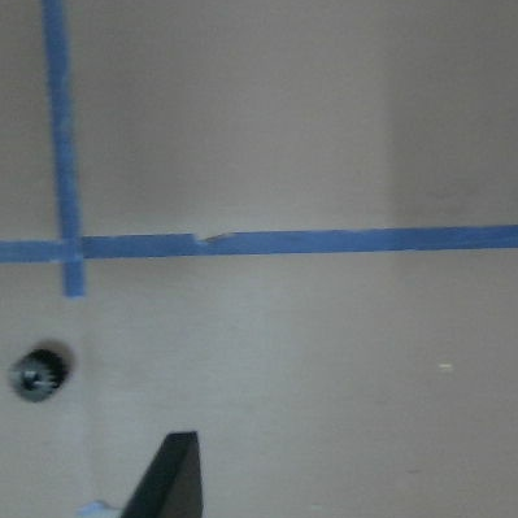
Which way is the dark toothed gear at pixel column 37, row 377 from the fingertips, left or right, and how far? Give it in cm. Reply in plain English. 14.6 cm to the left, more or less.
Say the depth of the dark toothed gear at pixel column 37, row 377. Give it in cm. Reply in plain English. Roughly 27.0 cm from the viewpoint.
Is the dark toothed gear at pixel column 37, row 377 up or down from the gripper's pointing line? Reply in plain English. Go down.
